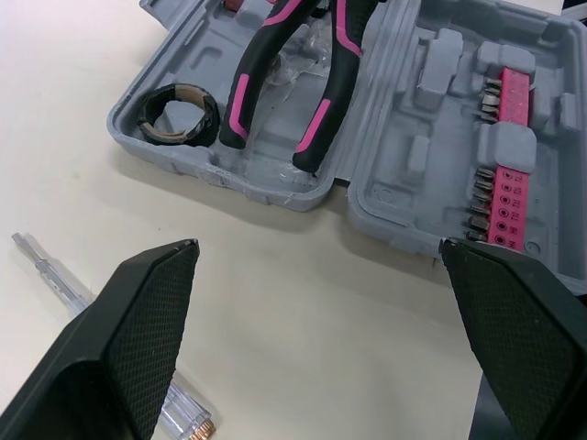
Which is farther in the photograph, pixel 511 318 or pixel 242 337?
pixel 242 337

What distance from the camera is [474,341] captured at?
0.274ft

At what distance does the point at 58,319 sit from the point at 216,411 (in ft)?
0.291

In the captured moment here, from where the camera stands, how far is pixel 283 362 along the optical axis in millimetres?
170

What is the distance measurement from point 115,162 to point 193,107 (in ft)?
0.184

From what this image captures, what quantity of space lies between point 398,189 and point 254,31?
0.465ft

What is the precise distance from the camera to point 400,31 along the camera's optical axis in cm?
22.6

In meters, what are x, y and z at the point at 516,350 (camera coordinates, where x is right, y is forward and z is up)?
(0.042, 0.068, -0.024)

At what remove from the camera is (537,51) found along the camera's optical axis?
24.7cm

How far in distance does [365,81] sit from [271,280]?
0.413ft

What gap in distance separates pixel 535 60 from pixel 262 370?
24.6cm

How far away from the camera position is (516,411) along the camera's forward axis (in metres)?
0.068

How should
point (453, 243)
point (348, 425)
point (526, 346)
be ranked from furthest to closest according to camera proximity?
point (348, 425) > point (453, 243) > point (526, 346)

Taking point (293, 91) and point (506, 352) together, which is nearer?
point (506, 352)

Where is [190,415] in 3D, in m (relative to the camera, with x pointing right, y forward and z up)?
(-0.045, 0.157, -0.084)

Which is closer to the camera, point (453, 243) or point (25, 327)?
point (453, 243)

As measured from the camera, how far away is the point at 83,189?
0.202 metres

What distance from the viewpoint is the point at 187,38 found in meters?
0.222

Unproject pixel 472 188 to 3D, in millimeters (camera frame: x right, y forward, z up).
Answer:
(99, 198, 18)

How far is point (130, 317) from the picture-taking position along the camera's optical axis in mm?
62

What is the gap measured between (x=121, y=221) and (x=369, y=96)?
0.152 meters

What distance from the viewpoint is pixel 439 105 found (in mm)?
223

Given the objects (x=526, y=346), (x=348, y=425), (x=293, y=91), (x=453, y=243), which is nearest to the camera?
(x=526, y=346)
